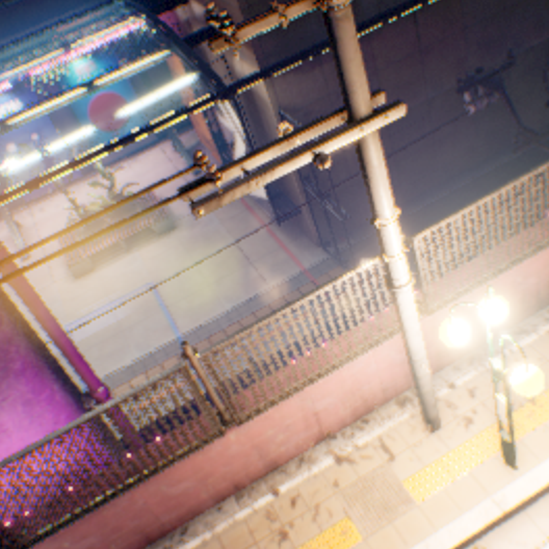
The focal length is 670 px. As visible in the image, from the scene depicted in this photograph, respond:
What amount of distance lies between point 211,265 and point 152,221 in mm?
3351

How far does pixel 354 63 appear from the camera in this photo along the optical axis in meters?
4.92

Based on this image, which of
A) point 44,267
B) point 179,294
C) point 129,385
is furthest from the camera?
point 44,267

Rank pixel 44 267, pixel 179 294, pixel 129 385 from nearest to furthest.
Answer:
pixel 129 385 → pixel 179 294 → pixel 44 267

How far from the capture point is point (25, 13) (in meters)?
25.6

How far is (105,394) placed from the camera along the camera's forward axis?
9494mm

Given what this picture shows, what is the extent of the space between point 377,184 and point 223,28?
1819 millimetres

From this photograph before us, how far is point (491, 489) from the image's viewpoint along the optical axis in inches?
274

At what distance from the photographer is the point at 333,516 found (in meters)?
7.30

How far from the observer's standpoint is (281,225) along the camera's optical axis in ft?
74.1

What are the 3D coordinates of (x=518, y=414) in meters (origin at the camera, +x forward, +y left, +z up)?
(7.54, -2.87, -1.65)

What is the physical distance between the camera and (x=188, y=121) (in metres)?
30.1

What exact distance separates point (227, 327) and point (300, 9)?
1523 cm

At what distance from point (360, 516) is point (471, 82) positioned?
9423 millimetres

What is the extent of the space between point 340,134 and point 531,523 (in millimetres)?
4604

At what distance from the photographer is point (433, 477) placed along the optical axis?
7.28m

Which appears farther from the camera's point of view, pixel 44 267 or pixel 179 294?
pixel 44 267

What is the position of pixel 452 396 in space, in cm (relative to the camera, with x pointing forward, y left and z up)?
(802, -221, -151)

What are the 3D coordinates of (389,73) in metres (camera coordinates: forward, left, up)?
(18.96, -3.34, 5.67)

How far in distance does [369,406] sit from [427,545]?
1861mm

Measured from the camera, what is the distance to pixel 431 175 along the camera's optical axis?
2145 centimetres
